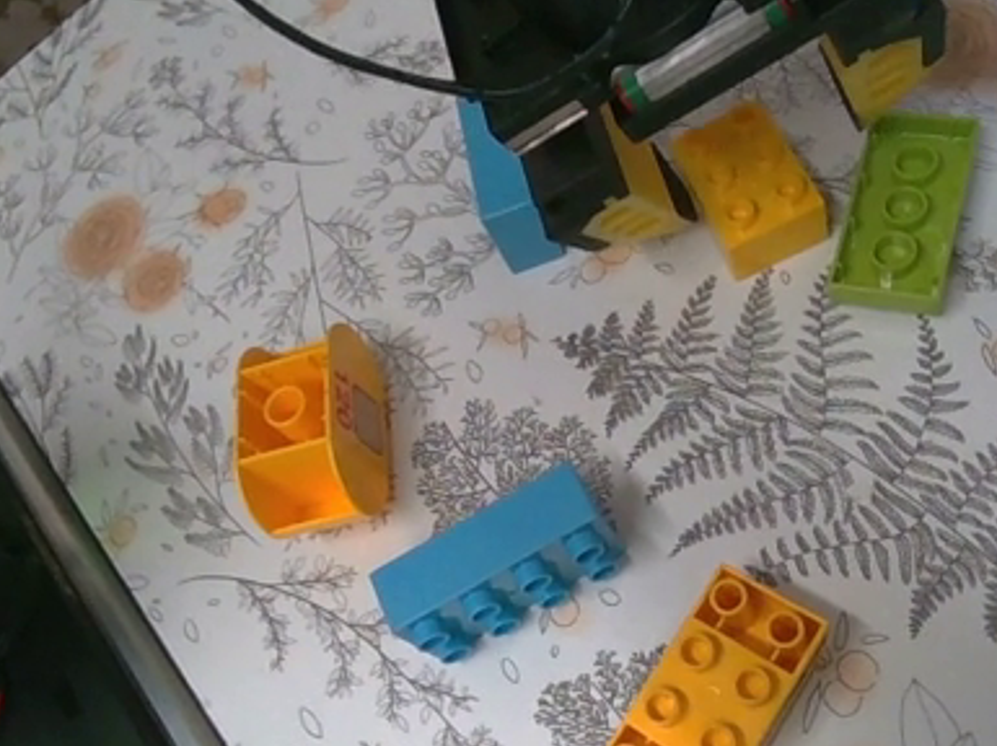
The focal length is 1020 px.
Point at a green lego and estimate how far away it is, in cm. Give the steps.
Location: (897, 247)
Edges: (851, 199), (955, 221)
Span in pixels = sqrt((955 - 851)^2 + (221 - 199)^2) = 106 px
True span ≈ 3.1 cm
Distance from the camera = focal length * true span / span in pixels = 1020 * 3.1 / 106 = 29.8 cm
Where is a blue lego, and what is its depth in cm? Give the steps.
Location: (464, 584)
Edges: (395, 629), (597, 513)
Span in pixels = sqrt((597 - 395)^2 + (629 - 513)^2) = 233 px
True span ≈ 6.2 cm
Distance from the camera = focal length * true span / span in pixels = 1020 * 6.2 / 233 = 27.1 cm
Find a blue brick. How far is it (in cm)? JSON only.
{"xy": [503, 200], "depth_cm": 31.6}
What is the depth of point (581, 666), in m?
0.281
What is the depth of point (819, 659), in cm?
26.3
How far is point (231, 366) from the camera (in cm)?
36.5
